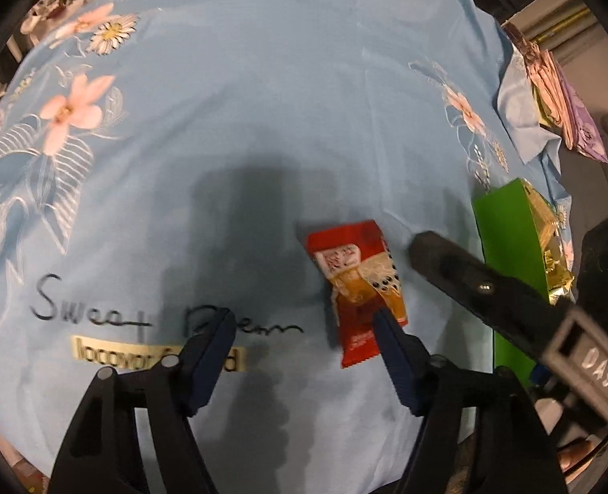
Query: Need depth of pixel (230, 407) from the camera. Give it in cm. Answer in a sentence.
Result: In this image, the depth of pixel (230, 407) is roughly 10.7 centimeters.
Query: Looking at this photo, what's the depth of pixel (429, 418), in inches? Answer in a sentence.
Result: The camera sees pixel (429, 418) at a depth of 1.9 inches.
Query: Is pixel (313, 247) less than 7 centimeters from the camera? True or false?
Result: False
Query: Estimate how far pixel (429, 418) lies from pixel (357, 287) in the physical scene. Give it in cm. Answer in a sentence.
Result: The distance separating pixel (357, 287) and pixel (429, 418) is roughly 9.0 centimeters.
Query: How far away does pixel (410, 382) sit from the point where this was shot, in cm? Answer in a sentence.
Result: The camera is separated from pixel (410, 382) by 6.8 centimeters.
